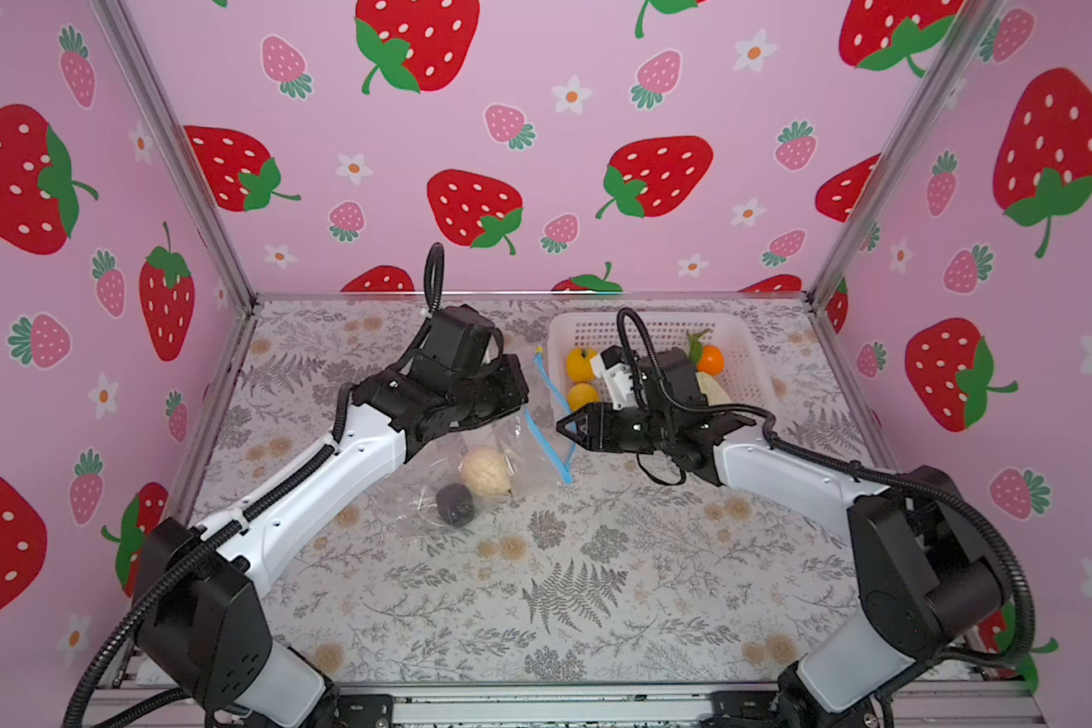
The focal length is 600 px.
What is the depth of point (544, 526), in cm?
93.1
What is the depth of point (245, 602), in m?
0.42
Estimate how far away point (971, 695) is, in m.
0.80
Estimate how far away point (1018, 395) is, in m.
0.80
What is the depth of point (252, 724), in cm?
75.3
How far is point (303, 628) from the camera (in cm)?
83.6
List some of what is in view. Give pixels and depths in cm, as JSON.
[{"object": "green leaf toy", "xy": [697, 349], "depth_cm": 106.7}]
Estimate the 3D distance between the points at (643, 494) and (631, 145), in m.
0.58
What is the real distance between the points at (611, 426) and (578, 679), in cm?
33.7
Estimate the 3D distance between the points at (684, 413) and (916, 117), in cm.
66.6
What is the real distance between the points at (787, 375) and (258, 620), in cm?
98.6
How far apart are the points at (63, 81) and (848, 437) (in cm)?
127.7
